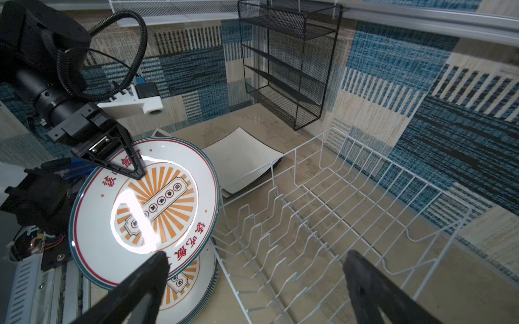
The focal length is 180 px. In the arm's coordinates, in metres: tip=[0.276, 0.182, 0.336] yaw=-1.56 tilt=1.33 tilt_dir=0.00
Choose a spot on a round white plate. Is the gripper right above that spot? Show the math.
Round white plate: at (132, 217)
Where the gripper would land: below the image
Error right in the image ≈ -0.176 m
Error up in the image ≈ 0.114 m
Image right, in the arm's axes = (cos(yaw), sin(yaw)) = (cos(-1.56), sin(-1.56)) = (0.011, -1.000)
Image up, in the arm's axes = (-sin(yaw), cos(yaw)) = (1.000, 0.011)
Move = error right × image right + error up × image up = -0.176 × (0.011, -1.000) + 0.114 × (1.000, 0.011) = (0.112, 0.177) m
New position = tip + move = (0.276, 0.182) + (0.112, 0.177) = (0.388, 0.359) m
Distance to move = √(0.112² + 0.177²) = 0.209 m
Lined up (within 0.02 m)? 0.209 ≥ 0.02, so no
